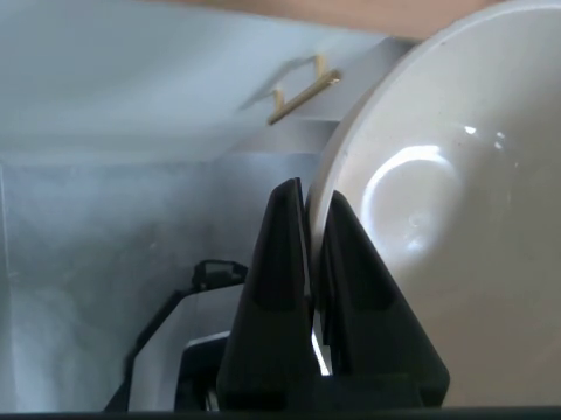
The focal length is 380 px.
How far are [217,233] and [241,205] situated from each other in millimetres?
100

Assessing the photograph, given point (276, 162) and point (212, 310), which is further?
point (276, 162)

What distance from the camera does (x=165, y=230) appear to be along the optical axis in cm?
94.7

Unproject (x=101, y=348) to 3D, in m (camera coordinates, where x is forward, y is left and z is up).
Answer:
(0.892, 0.424, -0.328)

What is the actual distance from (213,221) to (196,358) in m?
0.368

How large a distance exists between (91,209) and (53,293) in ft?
0.671

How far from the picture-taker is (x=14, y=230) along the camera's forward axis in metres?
0.808

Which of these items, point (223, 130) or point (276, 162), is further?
point (276, 162)

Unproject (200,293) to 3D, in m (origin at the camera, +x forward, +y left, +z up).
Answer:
(0.740, 0.155, -0.162)

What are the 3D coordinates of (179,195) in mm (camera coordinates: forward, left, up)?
(964, 255, 37)

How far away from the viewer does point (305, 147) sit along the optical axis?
1.023 m

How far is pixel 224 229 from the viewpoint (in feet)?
3.335

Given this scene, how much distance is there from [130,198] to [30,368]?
43.1cm

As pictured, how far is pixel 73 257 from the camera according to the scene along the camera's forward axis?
85.9cm

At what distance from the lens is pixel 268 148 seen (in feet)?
3.276

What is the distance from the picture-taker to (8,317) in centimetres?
78.8

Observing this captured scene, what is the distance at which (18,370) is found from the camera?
2.679 ft

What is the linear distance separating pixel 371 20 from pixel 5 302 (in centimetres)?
86.6

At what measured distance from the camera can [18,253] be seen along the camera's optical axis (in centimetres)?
81.1

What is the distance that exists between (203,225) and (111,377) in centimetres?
42.7

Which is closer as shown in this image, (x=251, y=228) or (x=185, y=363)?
(x=185, y=363)
